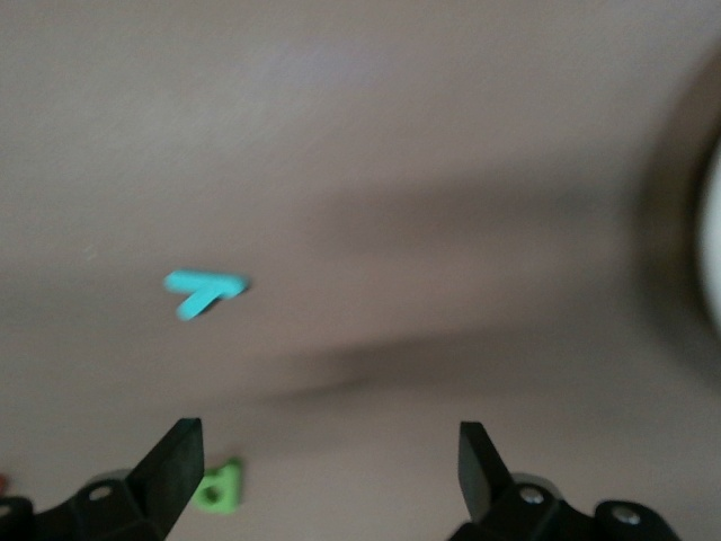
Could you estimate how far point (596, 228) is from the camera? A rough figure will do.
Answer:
around 19cm
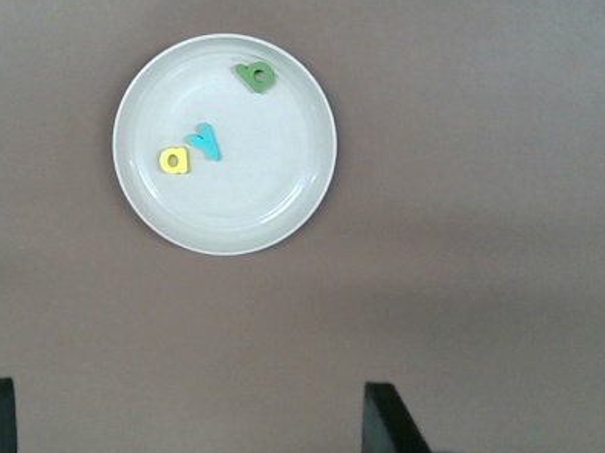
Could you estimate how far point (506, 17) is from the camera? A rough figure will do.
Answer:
around 54cm
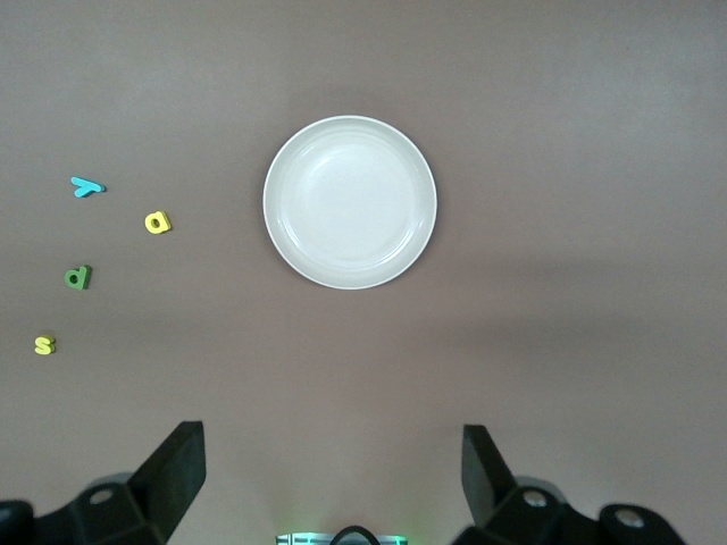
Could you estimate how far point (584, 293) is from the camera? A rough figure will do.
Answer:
around 55cm
